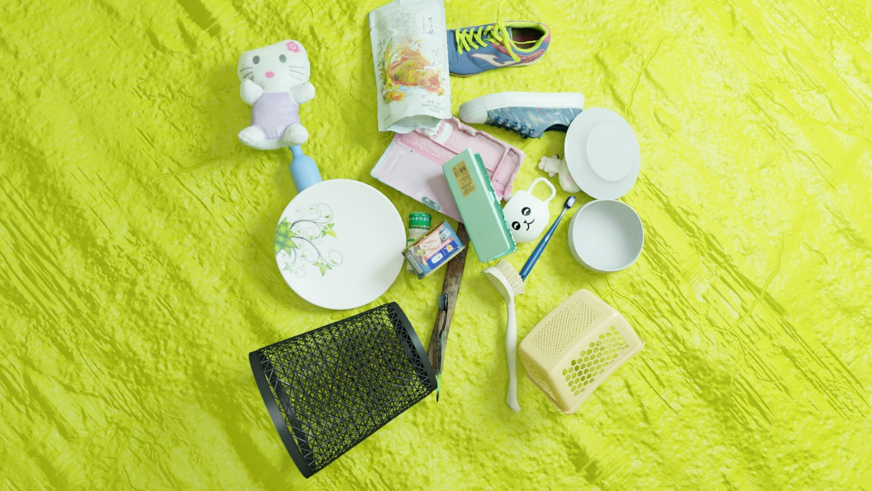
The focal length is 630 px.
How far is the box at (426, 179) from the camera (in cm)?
112.7
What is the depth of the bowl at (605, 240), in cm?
113.2
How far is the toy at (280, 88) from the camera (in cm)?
110.3
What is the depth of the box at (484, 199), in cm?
105.0
